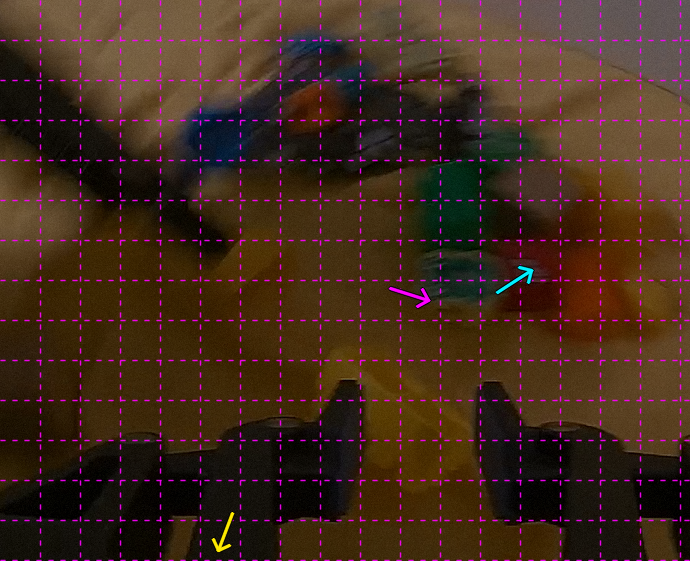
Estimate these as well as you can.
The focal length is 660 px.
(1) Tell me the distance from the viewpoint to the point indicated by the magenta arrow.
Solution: About 233mm
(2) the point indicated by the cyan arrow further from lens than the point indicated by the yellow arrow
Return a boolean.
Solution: True
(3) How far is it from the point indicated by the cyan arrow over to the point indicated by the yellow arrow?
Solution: About 186mm
